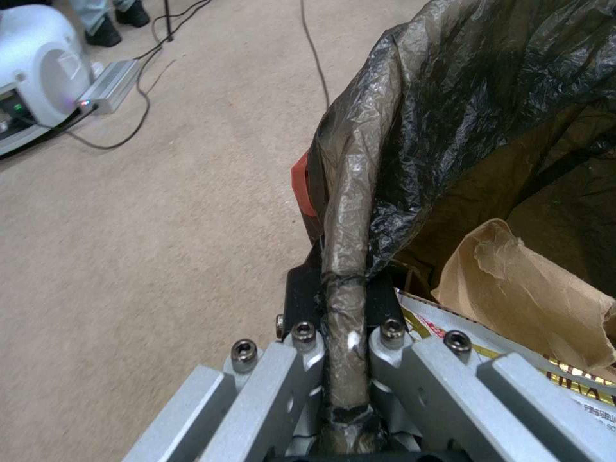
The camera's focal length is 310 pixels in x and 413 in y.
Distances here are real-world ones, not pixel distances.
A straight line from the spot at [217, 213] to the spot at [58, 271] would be 396 mm long.
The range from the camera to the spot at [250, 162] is 890 mm.
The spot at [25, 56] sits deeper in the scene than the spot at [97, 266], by 253 mm.
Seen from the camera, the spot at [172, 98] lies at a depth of 1136 mm.
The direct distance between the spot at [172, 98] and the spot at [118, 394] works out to 827 mm.
